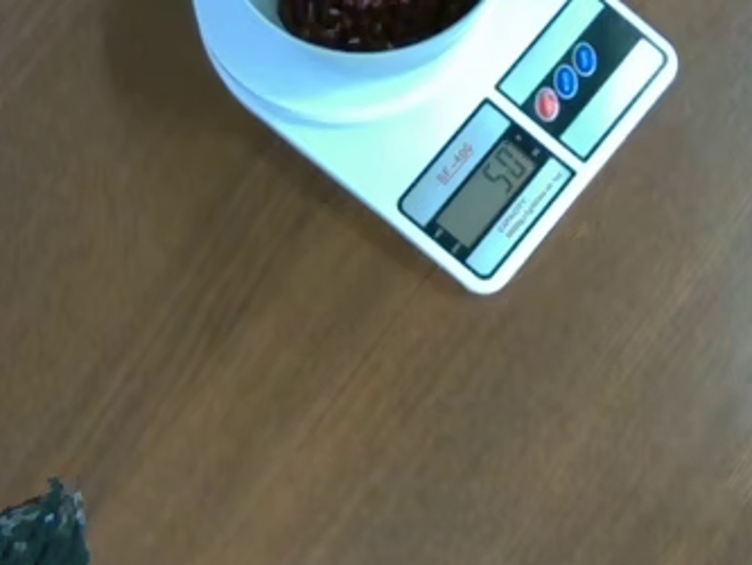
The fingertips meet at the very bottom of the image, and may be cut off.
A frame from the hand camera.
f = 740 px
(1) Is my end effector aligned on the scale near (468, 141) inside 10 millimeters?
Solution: No
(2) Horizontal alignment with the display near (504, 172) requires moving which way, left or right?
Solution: Right
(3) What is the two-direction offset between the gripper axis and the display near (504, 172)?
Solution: Right 32 millimeters; down 32 millimeters
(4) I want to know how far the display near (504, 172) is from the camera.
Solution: 343 millimeters
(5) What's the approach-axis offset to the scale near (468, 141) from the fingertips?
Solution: 267 millimeters
